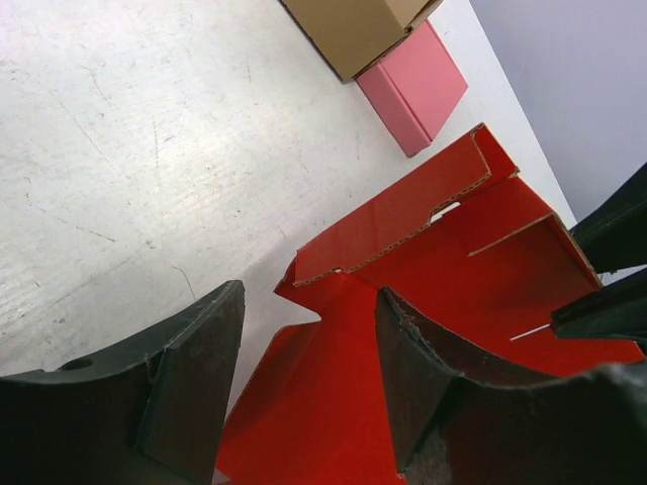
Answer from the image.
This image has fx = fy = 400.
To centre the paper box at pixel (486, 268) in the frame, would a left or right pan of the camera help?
right
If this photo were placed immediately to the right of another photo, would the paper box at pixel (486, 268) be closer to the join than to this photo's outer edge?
no
